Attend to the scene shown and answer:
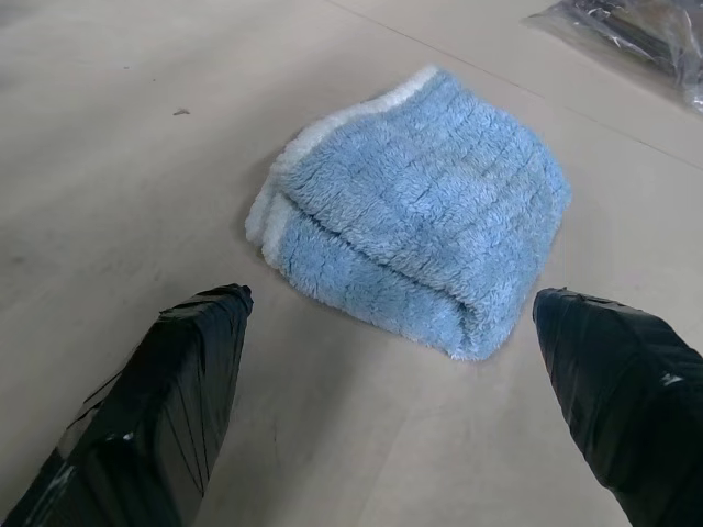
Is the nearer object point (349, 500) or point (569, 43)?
point (349, 500)

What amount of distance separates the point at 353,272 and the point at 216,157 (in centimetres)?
9.5

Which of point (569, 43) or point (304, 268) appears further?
point (569, 43)

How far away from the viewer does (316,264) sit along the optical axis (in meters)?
0.164

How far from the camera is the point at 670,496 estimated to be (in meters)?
0.061

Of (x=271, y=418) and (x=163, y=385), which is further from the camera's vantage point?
(x=271, y=418)

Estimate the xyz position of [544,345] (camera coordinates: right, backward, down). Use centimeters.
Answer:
(4.6, -10.0, 1.9)

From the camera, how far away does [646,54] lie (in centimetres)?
39.6

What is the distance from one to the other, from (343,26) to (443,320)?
0.833ft

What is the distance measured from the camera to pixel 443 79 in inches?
8.88

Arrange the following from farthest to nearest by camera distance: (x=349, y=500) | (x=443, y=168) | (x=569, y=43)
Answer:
(x=569, y=43), (x=443, y=168), (x=349, y=500)

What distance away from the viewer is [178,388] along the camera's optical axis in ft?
0.207

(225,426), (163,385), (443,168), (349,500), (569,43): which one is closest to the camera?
(163,385)

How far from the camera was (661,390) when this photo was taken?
0.202 feet

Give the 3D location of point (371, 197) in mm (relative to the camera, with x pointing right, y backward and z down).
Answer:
(9, -161, -25)

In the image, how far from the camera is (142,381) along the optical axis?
0.061 meters

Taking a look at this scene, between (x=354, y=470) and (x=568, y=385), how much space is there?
7.6 centimetres

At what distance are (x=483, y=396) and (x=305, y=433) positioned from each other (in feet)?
0.216

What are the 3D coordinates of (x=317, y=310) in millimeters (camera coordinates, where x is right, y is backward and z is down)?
(-11, -164, 17)

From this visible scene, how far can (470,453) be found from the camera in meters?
0.144

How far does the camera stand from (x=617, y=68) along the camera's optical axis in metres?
0.409

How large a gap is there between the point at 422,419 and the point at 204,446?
9.3 centimetres

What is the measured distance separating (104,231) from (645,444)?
6.99 inches
